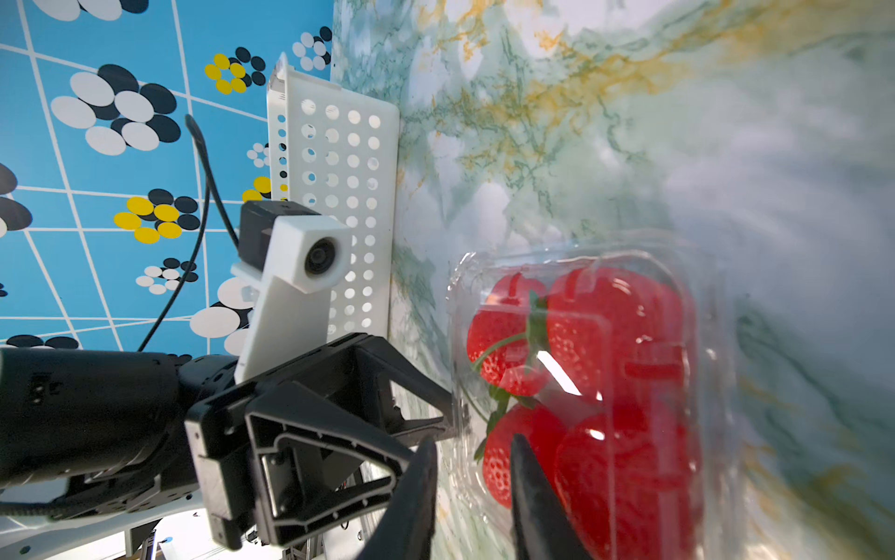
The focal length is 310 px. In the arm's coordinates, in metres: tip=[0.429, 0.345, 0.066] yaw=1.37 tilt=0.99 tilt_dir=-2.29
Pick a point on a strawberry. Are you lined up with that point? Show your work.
Strawberry: at (542, 438)
Spot straight below the gripper: (574, 403)
Error right in the picture ~ 0.016 m (measured in the arm's xy plane; from this camera angle, the point appears left of the landing spot)
Error up in the picture ~ 0.006 m (measured in the arm's xy plane; from this camera angle, the point appears below the landing spot)
Picture right, in the arm's axes = (cos(yaw), sin(yaw)) = (cos(1.37), sin(1.37)) = (0.199, 0.980)
Picture up, in the arm's axes = (-sin(yaw), cos(yaw)) = (-0.980, 0.199)
Move = error right * picture right + error up * picture up = 0.016 * (0.199, 0.980) + 0.006 * (-0.980, 0.199) = (-0.003, 0.017) m
Goal = tip + move = (0.429, 0.345) + (-0.003, 0.017) = (0.426, 0.362) m
Length of the move = sqrt((-0.003)**2 + 0.017**2) = 0.017 m
Lined up (within 0.02 m)? 0.017 < 0.02, so yes
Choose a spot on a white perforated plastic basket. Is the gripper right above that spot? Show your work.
White perforated plastic basket: at (331, 127)
Spot straight below the gripper: (574, 403)
Error right in the picture ~ -0.171 m
Error up in the picture ~ 0.147 m
Picture right, in the arm's axes = (cos(yaw), sin(yaw)) = (cos(1.37), sin(1.37)) = (0.199, 0.980)
Picture up, in the arm's axes = (-sin(yaw), cos(yaw)) = (-0.980, 0.199)
Move = error right * picture right + error up * picture up = -0.171 * (0.199, 0.980) + 0.147 * (-0.980, 0.199) = (-0.178, -0.138) m
Goal = tip + move = (0.429, 0.345) + (-0.178, -0.138) = (0.251, 0.207) m
Length of the move = sqrt((-0.178)**2 + (-0.138)**2) = 0.225 m
Lined up (within 0.02 m)? 0.225 >= 0.02, so no
